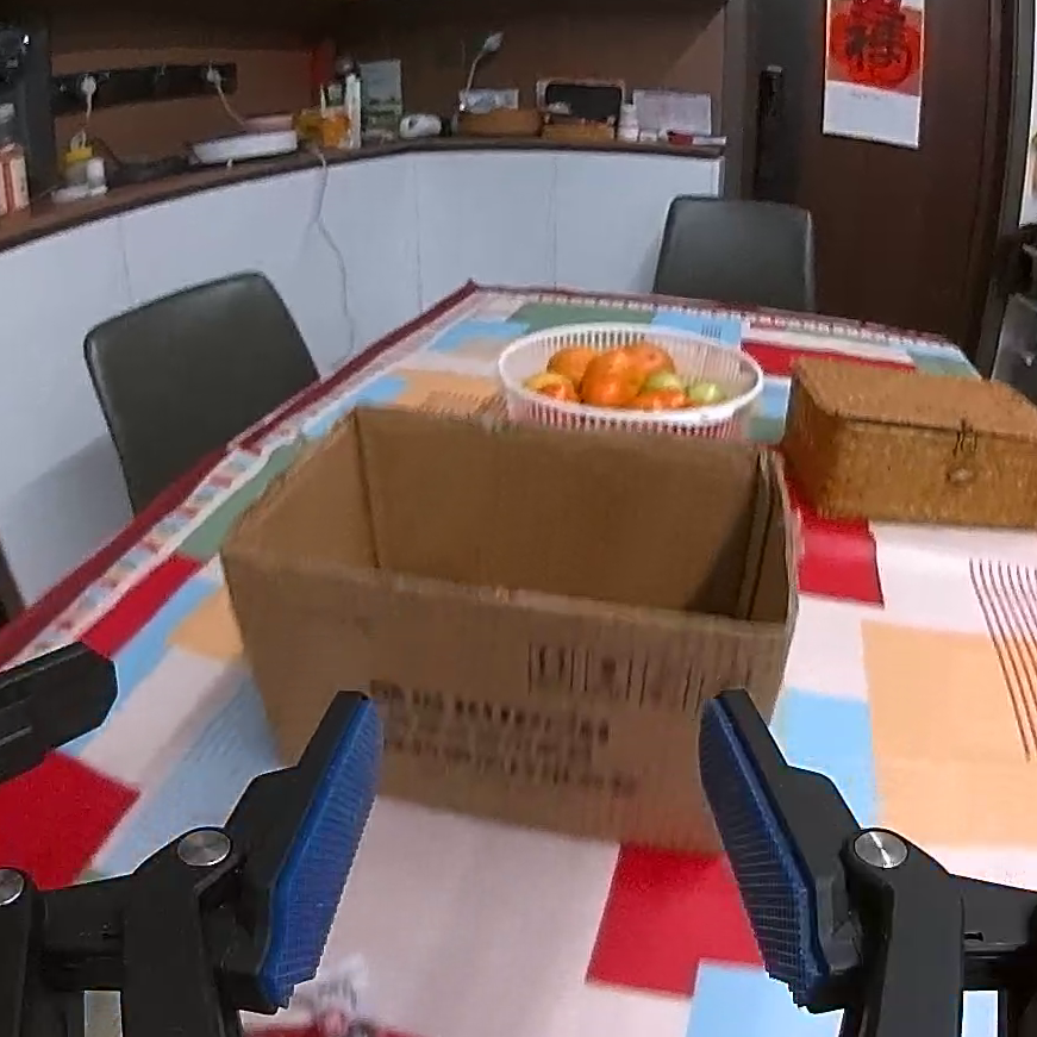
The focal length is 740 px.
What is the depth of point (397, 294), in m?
2.047
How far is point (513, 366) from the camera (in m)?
0.732
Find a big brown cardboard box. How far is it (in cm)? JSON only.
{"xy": [539, 605], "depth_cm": 25.5}
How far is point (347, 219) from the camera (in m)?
1.717
